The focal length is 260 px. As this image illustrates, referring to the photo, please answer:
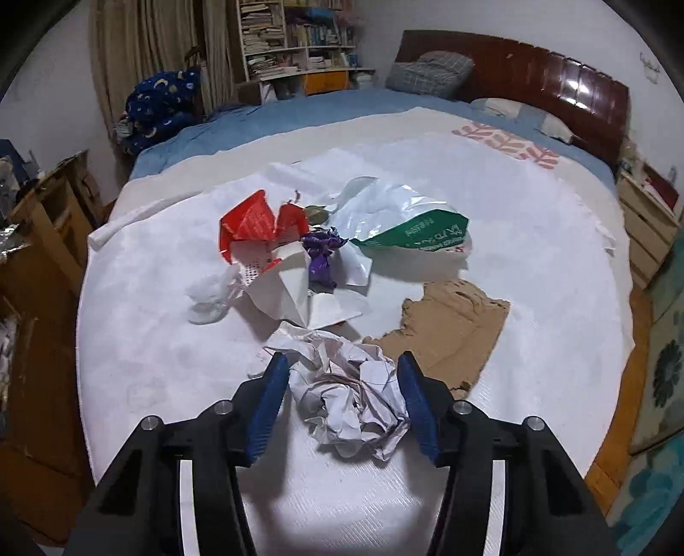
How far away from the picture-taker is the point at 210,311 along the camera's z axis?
0.18m

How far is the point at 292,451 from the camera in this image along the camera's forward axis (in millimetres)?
113

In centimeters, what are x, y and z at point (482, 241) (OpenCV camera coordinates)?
(14.7, -5.4, 24.6)

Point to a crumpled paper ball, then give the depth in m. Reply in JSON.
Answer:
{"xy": [350, 397], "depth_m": 0.107}

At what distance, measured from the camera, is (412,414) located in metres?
0.09

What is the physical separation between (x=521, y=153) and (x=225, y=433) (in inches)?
32.54

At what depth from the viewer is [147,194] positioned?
15.87 inches

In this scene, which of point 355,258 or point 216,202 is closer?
point 355,258

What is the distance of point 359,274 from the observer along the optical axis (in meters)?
0.19

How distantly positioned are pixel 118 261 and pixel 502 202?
52.7 cm

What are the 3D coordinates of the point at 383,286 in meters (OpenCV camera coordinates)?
(0.031, -0.005, 0.197)

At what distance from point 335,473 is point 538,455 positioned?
9.3 centimetres

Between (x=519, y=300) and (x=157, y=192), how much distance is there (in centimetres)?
60.1

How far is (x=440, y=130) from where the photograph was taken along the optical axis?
66.2cm

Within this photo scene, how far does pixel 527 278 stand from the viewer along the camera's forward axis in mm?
200

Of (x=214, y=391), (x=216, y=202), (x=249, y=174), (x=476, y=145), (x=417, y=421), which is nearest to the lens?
(x=417, y=421)

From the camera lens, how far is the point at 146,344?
6.01 inches

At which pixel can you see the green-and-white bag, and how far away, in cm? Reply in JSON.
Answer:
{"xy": [410, 231], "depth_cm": 18.4}

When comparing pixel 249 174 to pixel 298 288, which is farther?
pixel 249 174

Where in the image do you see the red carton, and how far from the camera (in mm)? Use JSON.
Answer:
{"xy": [252, 229], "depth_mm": 172}
